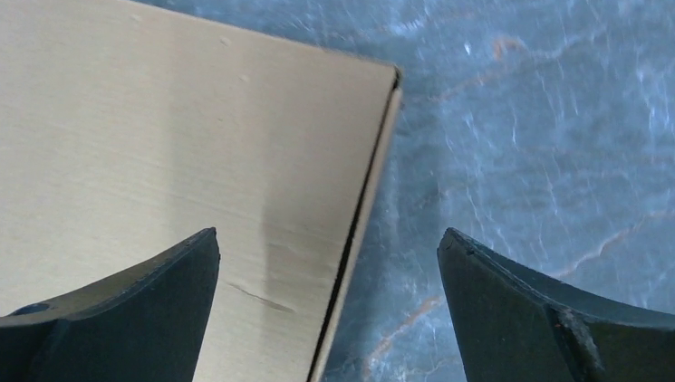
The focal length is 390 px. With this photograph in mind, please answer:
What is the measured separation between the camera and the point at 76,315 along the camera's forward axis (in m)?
0.07

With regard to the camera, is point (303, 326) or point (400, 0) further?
point (400, 0)

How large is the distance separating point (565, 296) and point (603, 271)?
185 millimetres

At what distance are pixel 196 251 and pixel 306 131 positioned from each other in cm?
8.2

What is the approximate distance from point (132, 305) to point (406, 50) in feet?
0.69

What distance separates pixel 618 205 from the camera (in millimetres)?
230

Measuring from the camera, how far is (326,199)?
0.18 meters

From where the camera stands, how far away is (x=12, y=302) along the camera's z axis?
0.19 metres

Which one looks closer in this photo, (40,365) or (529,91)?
(40,365)

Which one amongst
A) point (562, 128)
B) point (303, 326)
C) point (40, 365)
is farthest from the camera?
point (562, 128)

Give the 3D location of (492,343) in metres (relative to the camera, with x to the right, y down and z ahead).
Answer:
(0.040, 0.039, 0.100)

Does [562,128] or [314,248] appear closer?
[314,248]

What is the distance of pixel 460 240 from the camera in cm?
12.8

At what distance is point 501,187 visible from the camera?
0.771 ft

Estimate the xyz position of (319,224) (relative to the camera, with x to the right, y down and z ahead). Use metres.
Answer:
(-0.008, 0.016, 0.180)

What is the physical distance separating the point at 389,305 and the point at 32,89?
226 mm

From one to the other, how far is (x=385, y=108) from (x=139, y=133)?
0.12 m

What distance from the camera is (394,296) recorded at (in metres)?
0.24

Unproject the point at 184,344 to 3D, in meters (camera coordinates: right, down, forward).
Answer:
(-0.044, 0.044, 0.112)

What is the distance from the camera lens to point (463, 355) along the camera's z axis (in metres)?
0.12

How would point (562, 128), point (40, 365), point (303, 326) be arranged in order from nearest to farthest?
1. point (40, 365)
2. point (303, 326)
3. point (562, 128)

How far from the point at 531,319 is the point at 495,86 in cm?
18.6

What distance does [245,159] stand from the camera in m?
0.18
